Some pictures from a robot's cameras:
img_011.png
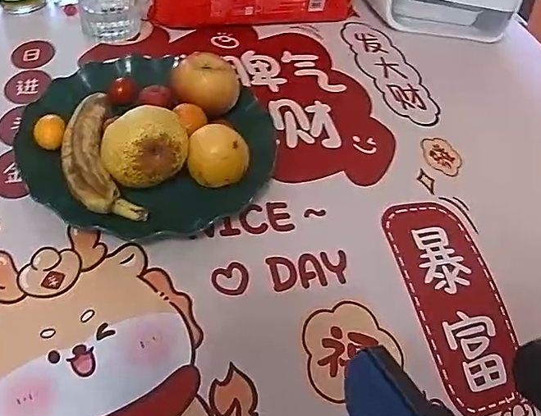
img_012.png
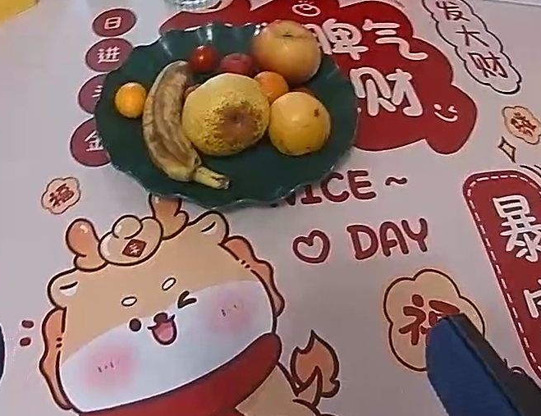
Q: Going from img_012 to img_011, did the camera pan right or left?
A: Right
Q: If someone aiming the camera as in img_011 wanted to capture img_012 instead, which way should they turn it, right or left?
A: Left
